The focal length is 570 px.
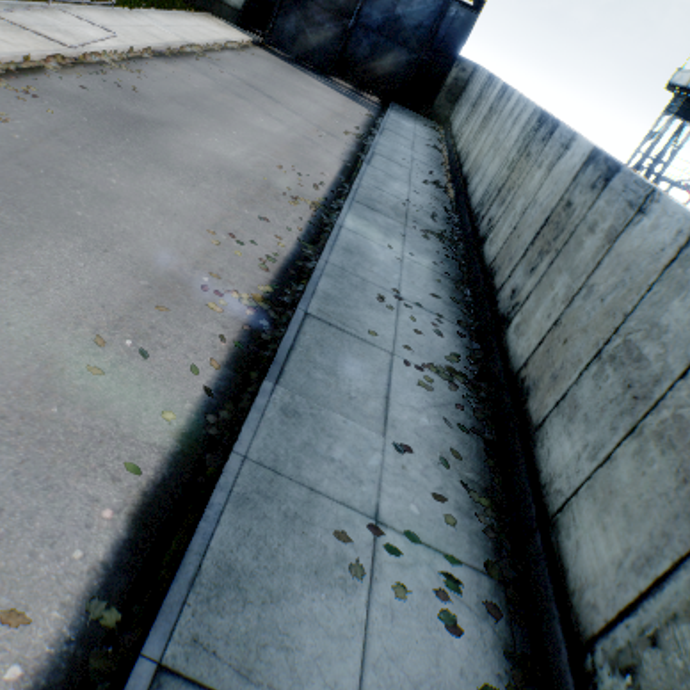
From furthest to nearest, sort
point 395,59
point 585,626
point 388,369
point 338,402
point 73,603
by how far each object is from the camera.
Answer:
1. point 395,59
2. point 388,369
3. point 338,402
4. point 585,626
5. point 73,603

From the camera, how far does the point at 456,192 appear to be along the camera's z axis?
16934 millimetres

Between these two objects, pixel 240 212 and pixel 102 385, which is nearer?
pixel 102 385

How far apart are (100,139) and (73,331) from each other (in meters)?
5.63

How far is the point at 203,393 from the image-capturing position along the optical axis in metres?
6.07

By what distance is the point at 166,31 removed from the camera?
19.0 metres

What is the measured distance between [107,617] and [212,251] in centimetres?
550

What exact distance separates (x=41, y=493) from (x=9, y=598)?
80cm

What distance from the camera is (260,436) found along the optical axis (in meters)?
5.69

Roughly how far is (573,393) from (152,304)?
488 cm

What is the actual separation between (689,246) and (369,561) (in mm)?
4068

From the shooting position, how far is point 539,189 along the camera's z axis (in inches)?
396

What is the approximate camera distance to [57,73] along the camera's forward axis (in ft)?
37.8

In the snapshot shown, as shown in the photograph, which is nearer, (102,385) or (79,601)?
(79,601)

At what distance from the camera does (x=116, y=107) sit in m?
11.4

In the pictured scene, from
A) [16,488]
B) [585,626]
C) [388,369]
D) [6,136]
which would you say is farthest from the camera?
[6,136]

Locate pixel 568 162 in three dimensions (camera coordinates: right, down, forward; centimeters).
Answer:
(366, -305, 926)

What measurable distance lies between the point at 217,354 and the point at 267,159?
7852mm

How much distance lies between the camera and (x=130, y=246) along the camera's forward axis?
759cm

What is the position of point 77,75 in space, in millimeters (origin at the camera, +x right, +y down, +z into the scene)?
(-6155, -6191, 11969)

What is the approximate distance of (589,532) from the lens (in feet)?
17.0

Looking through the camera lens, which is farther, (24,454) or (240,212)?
(240,212)

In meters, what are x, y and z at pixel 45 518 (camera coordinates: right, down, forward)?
(-2.23, 1.25, 4.33)
